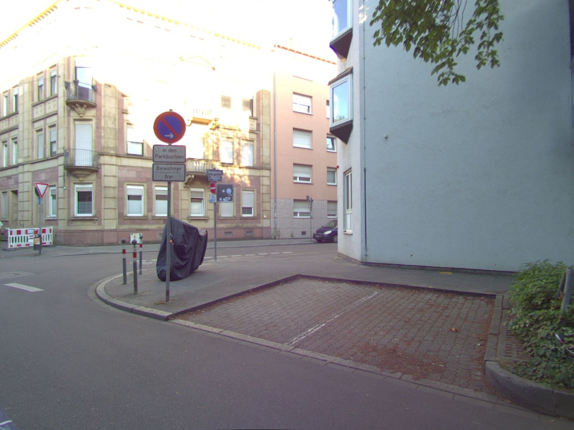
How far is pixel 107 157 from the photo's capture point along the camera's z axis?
19655mm

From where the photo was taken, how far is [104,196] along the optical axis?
1960 centimetres

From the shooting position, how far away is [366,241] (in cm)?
1051

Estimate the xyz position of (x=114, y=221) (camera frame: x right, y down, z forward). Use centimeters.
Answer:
(-989, 37, 1987)

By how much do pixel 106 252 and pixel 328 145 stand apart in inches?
829

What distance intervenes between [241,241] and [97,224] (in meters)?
9.35

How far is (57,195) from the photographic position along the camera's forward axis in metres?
20.0

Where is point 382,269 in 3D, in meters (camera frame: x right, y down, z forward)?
(2.56, 1.43, 9.93)

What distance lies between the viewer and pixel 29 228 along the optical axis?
21729mm

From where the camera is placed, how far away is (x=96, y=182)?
1943 centimetres

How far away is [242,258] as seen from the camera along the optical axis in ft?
46.6

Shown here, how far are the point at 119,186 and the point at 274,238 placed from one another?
11.3 metres

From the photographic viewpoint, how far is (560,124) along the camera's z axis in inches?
328

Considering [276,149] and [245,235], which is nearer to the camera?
[245,235]

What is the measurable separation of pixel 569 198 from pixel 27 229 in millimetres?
26384

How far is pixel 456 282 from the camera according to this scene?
26.5ft

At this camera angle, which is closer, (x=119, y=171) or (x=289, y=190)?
(x=119, y=171)

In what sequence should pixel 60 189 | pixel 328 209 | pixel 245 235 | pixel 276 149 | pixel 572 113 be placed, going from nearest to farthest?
pixel 572 113 → pixel 60 189 → pixel 245 235 → pixel 276 149 → pixel 328 209

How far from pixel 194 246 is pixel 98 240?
43.4ft

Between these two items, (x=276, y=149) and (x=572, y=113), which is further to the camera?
(x=276, y=149)

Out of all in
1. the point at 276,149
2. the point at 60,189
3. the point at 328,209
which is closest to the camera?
the point at 60,189

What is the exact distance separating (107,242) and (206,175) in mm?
10332

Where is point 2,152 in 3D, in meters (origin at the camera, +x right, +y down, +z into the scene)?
(-20.58, -4.41, 24.38)
